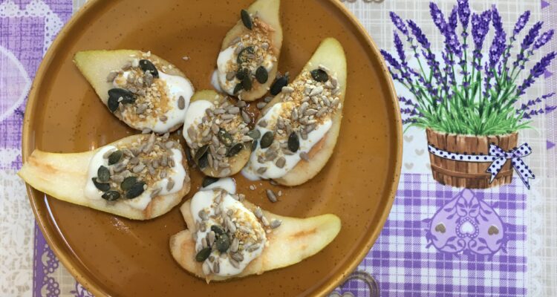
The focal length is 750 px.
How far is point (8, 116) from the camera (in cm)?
54.5
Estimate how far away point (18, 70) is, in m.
0.547
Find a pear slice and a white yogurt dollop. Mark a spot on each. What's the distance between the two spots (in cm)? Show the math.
Pear slice: at (76, 177), depth ≈ 51.2 cm
White yogurt dollop: at (146, 194), depth ≈ 51.1 cm
Offset across the image ≈ 5.0 cm
Depth offset = 51.2 - 51.1 = 0.1 cm
Total distance = sqrt(offset across the image^2 + depth offset^2) = sqrt(5.0^2 + 0.1^2) = 5.0 cm
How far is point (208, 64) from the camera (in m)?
0.533
